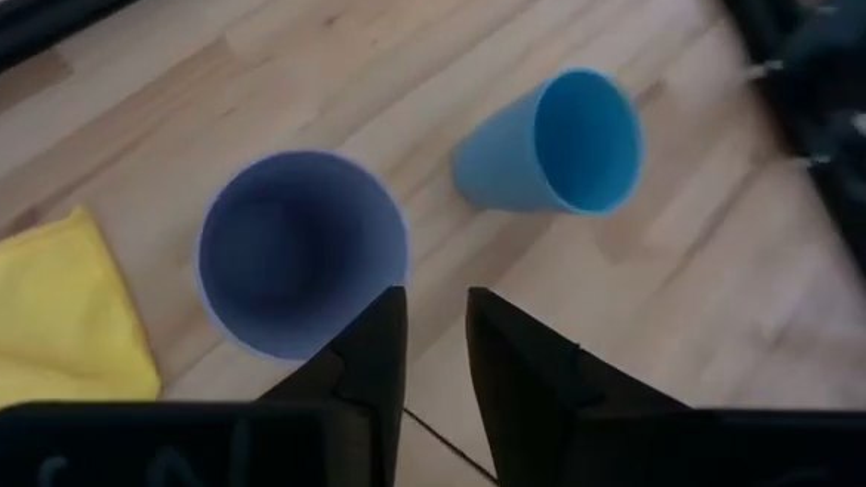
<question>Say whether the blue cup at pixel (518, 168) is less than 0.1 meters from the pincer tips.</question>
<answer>no</answer>
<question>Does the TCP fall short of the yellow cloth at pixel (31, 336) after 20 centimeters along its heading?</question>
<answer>no</answer>
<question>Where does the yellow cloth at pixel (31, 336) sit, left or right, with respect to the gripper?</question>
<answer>left</answer>
